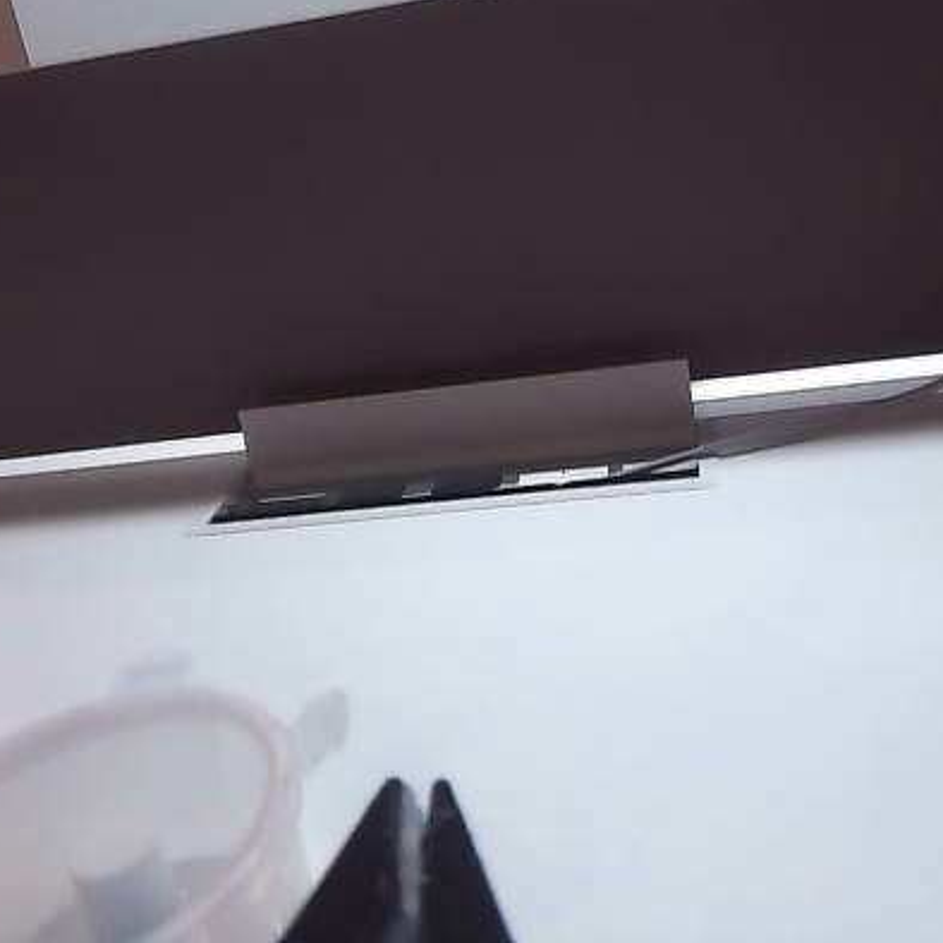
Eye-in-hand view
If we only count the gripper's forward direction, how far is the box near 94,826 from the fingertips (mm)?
215 mm.
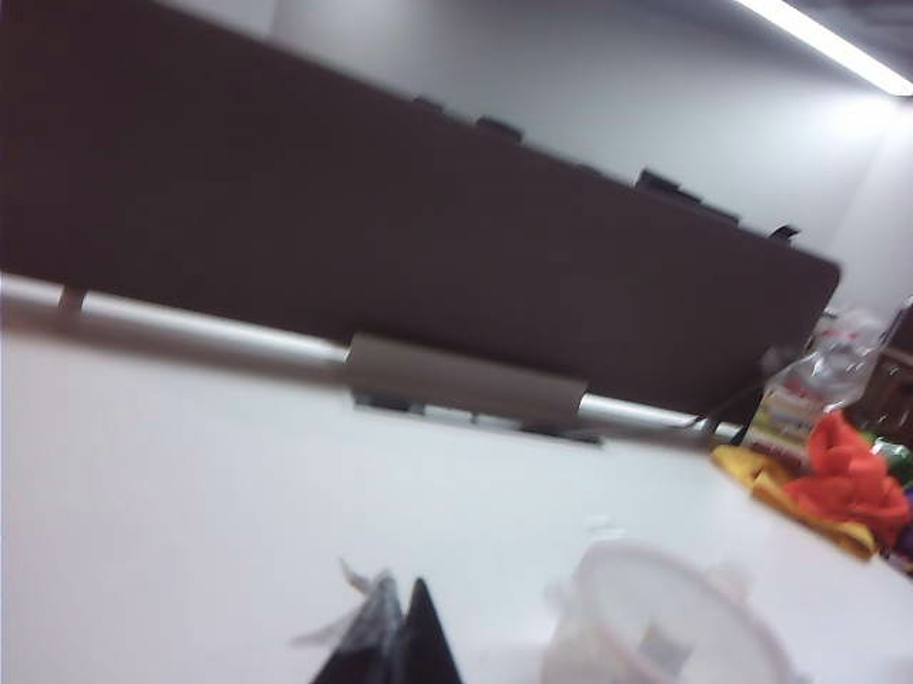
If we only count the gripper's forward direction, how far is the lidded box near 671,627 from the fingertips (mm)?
247 mm.
